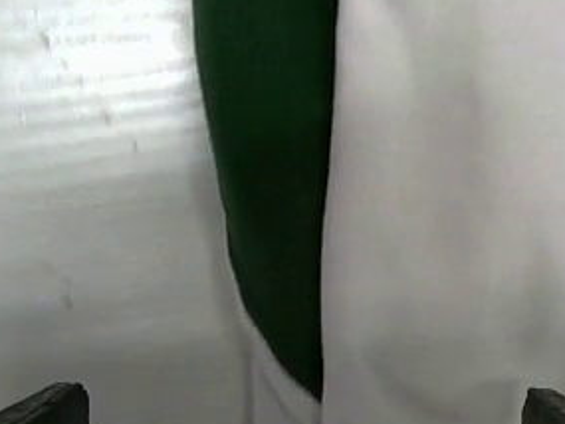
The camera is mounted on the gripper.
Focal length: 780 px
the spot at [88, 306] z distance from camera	0.170 metres
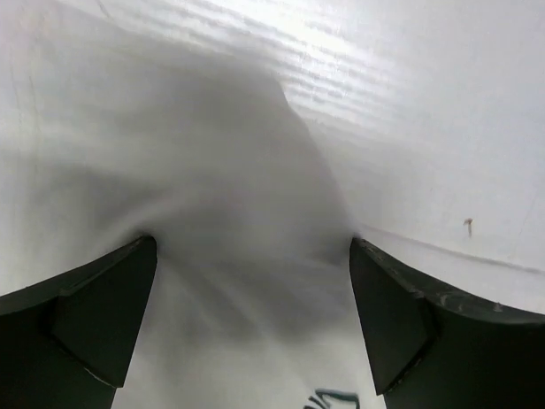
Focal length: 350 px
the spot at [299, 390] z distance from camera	0.185 metres
